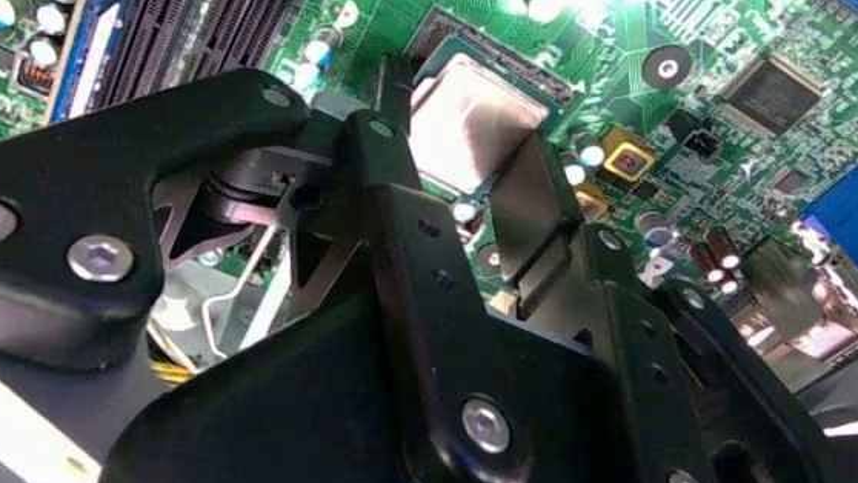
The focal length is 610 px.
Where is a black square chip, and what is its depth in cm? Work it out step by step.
Position in the image: (771, 96)
Opposite edges: (749, 119), (795, 73)
Apparent span = sqrt((795 - 749)^2 + (119 - 73)^2) = 65 px
True span ≈ 1.6 cm
Depth = focal length * true span / apparent span = 610 * 1.6 / 65 = 15.0 cm
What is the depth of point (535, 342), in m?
0.090
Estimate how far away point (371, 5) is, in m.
0.144
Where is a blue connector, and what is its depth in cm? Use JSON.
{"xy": [857, 219], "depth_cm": 16.4}
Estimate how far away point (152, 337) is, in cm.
19.3
